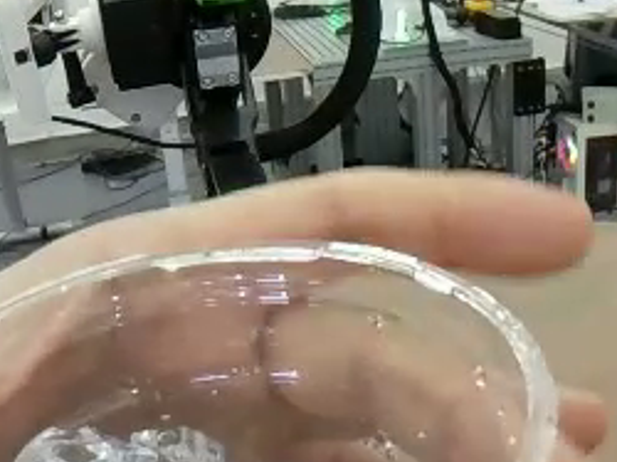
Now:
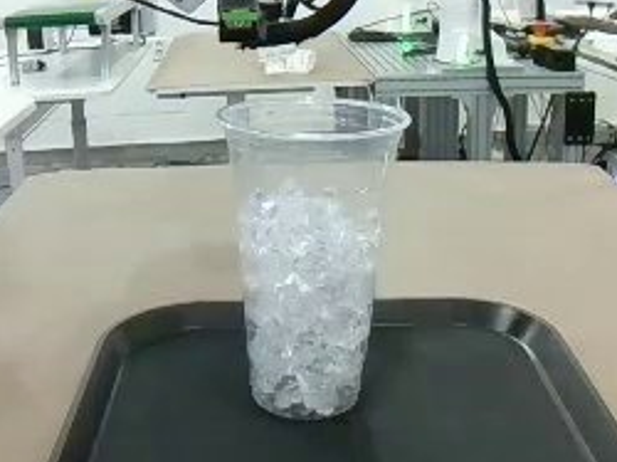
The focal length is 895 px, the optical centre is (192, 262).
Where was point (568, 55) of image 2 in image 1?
[512, 21]
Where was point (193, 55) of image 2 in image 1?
hidden
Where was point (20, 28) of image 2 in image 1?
out of view
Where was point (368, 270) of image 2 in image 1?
out of view
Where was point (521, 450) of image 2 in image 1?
out of view
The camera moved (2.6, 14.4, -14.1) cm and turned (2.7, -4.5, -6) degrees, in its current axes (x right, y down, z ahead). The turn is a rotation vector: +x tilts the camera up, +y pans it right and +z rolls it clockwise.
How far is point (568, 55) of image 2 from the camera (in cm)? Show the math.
Match in image 1: (512, 21)
Lens distortion: too large to triangulate
Depth ≈ 227.0 cm
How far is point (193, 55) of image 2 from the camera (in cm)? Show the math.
Match in image 1: hidden, so can't triangulate
Depth ≈ 257.0 cm
